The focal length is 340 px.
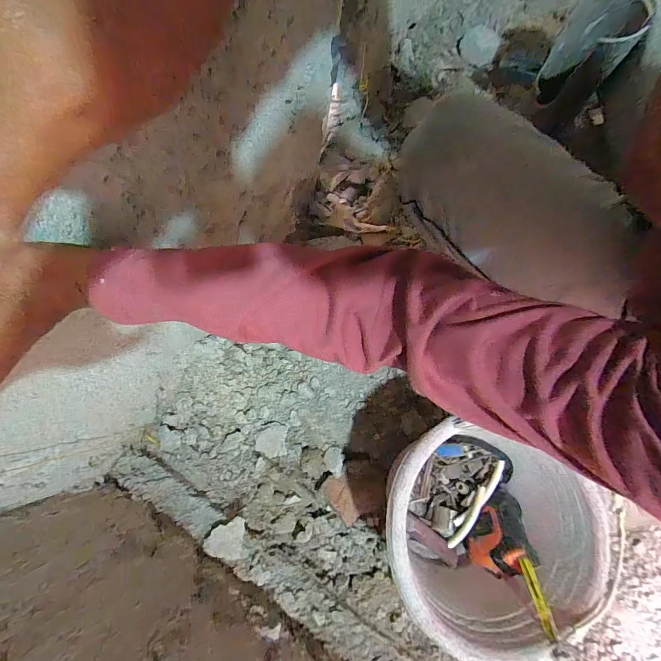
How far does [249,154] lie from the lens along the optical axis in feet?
1.380

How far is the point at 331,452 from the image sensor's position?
0.572 meters

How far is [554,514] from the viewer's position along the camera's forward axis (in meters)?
0.470

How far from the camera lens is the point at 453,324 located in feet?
0.812

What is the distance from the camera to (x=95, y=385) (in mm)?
371

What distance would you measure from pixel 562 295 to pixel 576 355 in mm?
214

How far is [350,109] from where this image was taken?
0.692 meters

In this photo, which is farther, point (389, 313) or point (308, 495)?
point (308, 495)

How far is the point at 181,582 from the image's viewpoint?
0.412m

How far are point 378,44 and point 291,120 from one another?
0.313m

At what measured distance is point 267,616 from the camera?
450 mm

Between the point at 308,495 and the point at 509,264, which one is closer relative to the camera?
the point at 509,264

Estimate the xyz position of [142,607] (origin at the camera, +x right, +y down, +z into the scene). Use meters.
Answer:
(-0.186, 0.270, 0.344)

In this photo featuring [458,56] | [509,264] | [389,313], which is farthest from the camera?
[458,56]

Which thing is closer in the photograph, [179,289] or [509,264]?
[179,289]

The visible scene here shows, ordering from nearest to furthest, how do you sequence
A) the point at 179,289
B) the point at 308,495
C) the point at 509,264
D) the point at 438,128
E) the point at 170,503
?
the point at 179,289 → the point at 438,128 → the point at 509,264 → the point at 170,503 → the point at 308,495

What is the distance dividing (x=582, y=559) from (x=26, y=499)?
623 millimetres

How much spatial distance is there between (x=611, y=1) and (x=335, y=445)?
76.6 centimetres

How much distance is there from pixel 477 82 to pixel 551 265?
0.675m

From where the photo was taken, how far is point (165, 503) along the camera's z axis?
519mm

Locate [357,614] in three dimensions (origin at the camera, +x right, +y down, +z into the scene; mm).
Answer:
(35, 392, 508)

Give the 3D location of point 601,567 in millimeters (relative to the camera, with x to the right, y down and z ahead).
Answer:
(303, 265, 426)

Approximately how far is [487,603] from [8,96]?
0.582m
